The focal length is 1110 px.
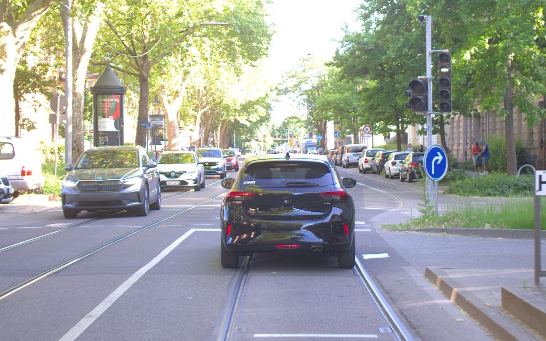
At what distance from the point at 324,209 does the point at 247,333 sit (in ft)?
14.0

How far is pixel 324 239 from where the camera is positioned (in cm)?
1318

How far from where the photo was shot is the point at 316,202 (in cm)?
1318

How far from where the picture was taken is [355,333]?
30.5 feet

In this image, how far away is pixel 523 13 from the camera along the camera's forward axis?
34686 millimetres

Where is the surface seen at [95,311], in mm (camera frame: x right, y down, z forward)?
(-1646, 1298, 10324)

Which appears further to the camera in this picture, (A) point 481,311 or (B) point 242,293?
(B) point 242,293

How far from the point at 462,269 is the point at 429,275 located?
817 millimetres

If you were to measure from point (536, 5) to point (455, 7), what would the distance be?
13.6 ft

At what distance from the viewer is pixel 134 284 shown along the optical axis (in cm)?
1227

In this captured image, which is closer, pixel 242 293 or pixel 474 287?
pixel 474 287

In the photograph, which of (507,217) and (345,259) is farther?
(507,217)

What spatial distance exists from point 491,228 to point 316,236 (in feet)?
20.3

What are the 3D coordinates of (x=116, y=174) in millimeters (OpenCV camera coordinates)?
(-3464, 91, 24580)

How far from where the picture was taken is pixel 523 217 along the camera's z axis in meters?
18.6

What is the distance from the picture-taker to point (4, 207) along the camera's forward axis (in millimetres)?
28953

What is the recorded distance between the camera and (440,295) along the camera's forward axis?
11123 mm

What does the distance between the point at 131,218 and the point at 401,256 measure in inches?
371

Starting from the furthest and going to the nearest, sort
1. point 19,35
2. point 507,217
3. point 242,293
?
point 19,35, point 507,217, point 242,293

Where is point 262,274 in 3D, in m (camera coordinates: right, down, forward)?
(-0.12, 1.26, 13.43)

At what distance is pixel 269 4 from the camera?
73.5 m

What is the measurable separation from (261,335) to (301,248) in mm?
3972

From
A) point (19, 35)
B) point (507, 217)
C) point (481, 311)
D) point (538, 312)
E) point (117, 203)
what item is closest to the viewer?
point (538, 312)
